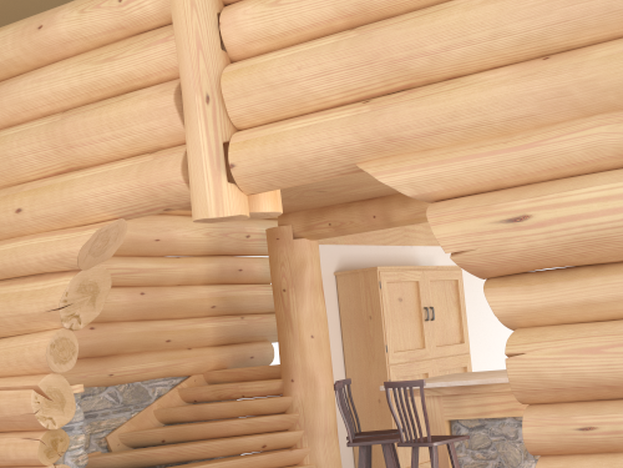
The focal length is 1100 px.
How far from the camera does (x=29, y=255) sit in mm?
9131

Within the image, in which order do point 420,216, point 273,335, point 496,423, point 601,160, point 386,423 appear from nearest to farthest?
point 601,160
point 496,423
point 420,216
point 386,423
point 273,335

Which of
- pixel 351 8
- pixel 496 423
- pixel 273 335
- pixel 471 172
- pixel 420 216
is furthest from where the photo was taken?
pixel 273 335

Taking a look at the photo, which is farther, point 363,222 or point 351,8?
point 363,222

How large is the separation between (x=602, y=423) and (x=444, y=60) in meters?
2.38

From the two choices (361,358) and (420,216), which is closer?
(420,216)

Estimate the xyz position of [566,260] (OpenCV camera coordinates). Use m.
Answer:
(1.46, 0.15, 6.24)

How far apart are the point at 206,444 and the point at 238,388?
0.88m

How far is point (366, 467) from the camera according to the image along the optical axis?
8731mm

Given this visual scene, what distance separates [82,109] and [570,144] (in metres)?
4.14

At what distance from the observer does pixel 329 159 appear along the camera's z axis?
7292 mm

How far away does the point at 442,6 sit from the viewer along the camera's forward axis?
6796mm

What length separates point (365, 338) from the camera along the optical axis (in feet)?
39.9

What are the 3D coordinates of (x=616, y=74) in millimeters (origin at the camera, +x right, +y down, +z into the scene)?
(1666, -875, 6009)

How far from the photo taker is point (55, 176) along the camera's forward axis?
29.8 feet

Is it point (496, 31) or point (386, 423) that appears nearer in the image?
point (496, 31)

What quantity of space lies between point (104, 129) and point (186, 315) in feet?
13.5

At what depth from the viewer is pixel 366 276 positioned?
12156 mm

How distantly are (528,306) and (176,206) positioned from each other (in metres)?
3.01

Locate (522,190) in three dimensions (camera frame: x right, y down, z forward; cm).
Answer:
(124, -26, 644)

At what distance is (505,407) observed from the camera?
827cm

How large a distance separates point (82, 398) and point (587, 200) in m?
6.56

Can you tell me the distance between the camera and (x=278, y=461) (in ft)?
37.2
